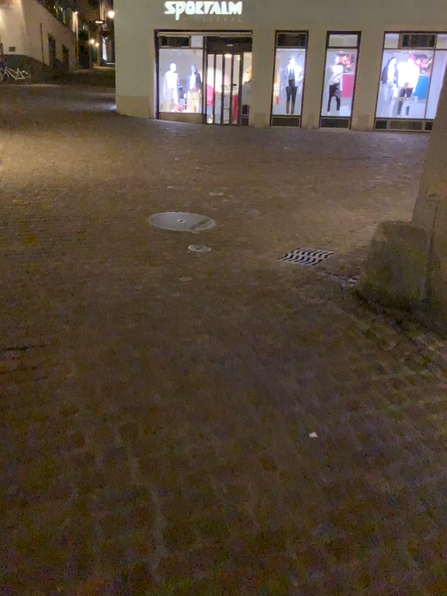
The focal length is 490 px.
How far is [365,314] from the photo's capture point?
125 inches

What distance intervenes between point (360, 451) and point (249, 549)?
26.9 inches

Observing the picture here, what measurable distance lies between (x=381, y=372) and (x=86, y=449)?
154cm

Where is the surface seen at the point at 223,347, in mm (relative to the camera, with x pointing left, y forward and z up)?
(-5, 2678, -302)

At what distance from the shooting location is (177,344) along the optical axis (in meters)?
2.66

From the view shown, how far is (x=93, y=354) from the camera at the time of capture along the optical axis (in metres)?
2.51

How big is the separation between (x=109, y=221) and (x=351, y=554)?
3.87 m

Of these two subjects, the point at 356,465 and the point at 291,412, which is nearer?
the point at 356,465

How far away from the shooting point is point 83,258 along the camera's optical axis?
3811 millimetres

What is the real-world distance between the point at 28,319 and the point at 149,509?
1.58m

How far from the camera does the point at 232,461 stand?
1867 millimetres

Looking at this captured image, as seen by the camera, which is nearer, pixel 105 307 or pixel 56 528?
pixel 56 528

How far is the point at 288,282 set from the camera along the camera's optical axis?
362 cm

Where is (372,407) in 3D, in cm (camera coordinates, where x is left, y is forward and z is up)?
(-69, 228, -54)

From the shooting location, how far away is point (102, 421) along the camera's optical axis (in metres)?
2.02

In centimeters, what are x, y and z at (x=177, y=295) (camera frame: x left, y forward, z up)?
(30, 326, -3)

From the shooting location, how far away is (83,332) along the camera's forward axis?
8.87ft

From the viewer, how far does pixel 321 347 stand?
276 centimetres

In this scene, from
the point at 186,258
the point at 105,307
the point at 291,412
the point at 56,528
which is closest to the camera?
the point at 56,528

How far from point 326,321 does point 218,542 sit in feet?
5.78

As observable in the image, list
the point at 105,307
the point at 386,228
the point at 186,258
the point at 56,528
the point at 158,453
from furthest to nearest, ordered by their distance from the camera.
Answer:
1. the point at 186,258
2. the point at 386,228
3. the point at 105,307
4. the point at 158,453
5. the point at 56,528

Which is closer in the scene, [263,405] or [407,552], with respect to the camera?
[407,552]

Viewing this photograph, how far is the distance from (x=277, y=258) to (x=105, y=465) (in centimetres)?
268
